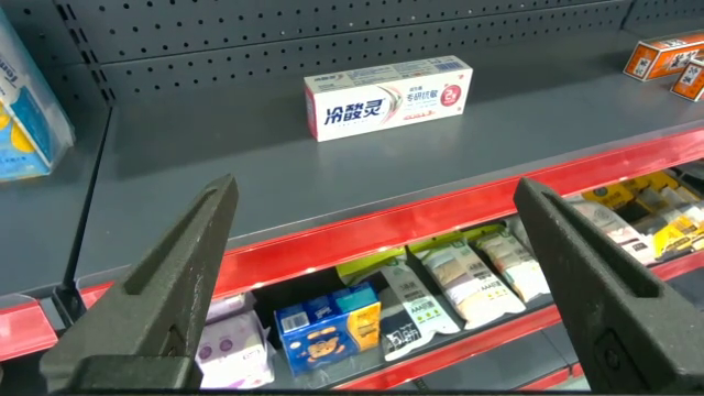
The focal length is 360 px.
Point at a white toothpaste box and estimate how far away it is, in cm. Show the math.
Pixel: (387, 98)
Edges: (385, 65), (394, 126)
Span in the image = √((394 − 385)² + (126 − 65)²) = 62 px
Actual span ≈ 7.0 cm
Distance from the camera = focal length × actual span ÷ span in the image = 360 × 7.0 ÷ 62 = 40.6 cm
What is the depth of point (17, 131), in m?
0.35
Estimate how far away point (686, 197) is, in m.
0.86
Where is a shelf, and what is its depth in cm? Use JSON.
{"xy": [275, 175], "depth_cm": 37.3}
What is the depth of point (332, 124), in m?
0.41
